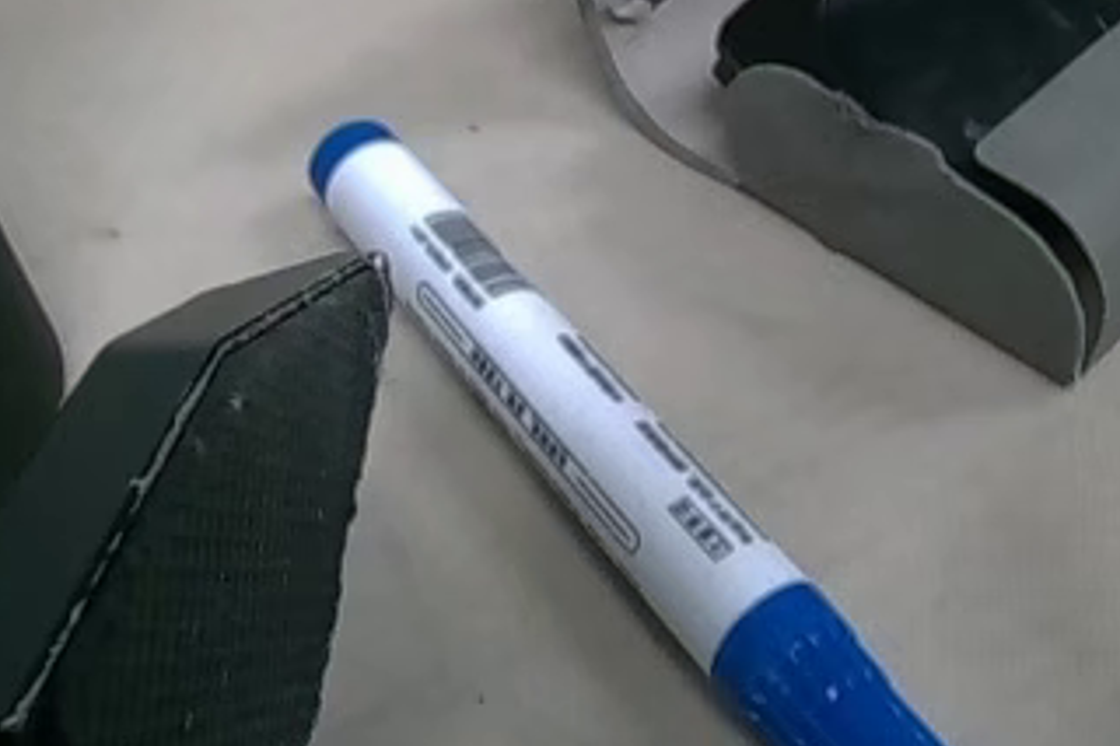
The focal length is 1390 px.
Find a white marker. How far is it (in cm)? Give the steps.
Location: (733, 600)
Opposite edges: (615, 563), (713, 478)
Size in pixels = √((713 − 615)² + (563 − 478)²) = 130 px
Actual size ≈ 1.3 cm
Distance = focal length × actual size / size in pixels = 1390 × 1.3 / 130 = 13.9 cm
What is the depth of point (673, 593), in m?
0.138
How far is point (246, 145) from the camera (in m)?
0.219
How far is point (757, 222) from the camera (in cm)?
19.5
